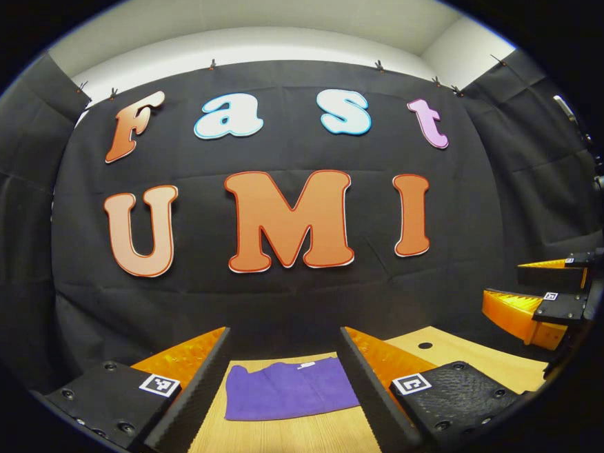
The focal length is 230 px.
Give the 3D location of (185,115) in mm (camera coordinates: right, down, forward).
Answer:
(-426, -490, 655)

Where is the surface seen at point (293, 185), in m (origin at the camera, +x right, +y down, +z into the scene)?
(-0.025, -0.144, 0.676)

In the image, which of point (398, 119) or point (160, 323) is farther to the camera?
point (398, 119)

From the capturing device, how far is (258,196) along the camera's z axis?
0.655 meters

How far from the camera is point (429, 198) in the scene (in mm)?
735

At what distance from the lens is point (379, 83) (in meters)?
0.739

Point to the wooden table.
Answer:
(289, 444)

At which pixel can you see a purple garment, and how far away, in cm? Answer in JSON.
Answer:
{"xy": [289, 390], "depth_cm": 47.5}

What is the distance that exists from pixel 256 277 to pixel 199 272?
0.605 ft

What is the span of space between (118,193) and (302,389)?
97.1 cm

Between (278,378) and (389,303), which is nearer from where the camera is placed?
(278,378)

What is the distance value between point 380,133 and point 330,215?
415 millimetres

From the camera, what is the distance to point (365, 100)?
28.31 inches

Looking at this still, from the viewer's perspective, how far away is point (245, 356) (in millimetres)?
656

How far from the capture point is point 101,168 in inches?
23.03

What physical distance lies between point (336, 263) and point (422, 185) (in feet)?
1.512

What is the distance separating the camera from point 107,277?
560 mm

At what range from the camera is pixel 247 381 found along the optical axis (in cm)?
53.5
